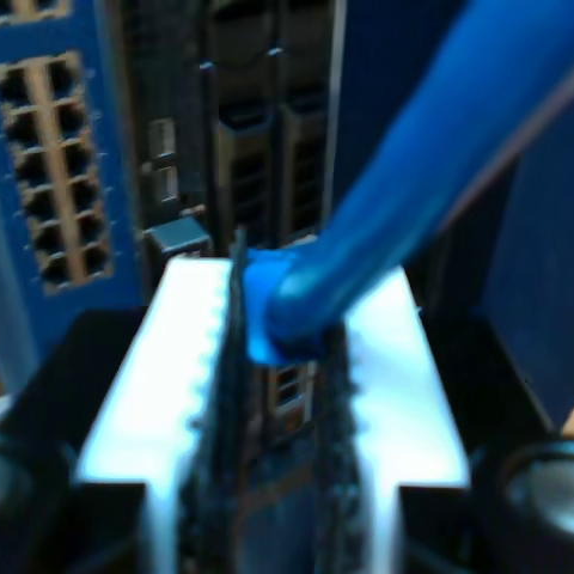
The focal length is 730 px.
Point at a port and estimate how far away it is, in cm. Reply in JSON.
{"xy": [30, 172], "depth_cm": 23.7}
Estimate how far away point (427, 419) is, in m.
0.07
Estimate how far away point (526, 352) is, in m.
0.44
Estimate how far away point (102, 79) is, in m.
0.23
